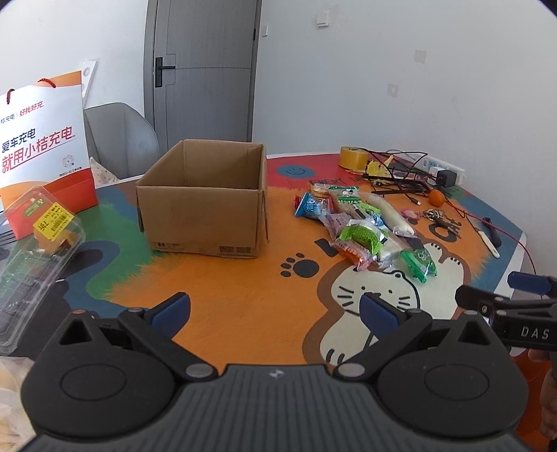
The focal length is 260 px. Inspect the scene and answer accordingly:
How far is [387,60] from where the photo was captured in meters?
0.82

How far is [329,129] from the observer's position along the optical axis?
126.7 centimetres

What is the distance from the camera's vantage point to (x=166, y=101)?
159.3cm

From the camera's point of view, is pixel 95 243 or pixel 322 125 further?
pixel 322 125

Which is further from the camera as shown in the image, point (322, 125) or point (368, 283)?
point (322, 125)

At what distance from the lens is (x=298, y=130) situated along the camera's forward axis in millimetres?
1511

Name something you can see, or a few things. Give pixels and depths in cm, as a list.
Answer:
- desk (243, 289): 29.0 cm
- cardboard box (203, 198): 27.6 cm

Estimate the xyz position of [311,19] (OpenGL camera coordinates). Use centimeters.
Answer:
(20.5, 121.5, -109.2)

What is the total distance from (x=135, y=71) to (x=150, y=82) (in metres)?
0.14

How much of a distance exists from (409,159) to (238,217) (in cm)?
83.6

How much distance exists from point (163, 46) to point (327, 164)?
1604 millimetres

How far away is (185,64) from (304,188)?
1655 millimetres

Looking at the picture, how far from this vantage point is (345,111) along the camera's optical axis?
1.13m

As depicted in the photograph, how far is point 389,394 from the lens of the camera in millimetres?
48

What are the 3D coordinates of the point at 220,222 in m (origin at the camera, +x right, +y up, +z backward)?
(-0.063, 0.012, -0.294)

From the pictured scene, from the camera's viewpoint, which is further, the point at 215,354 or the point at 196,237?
the point at 196,237

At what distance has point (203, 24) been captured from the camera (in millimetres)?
1376

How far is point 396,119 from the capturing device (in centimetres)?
89.4
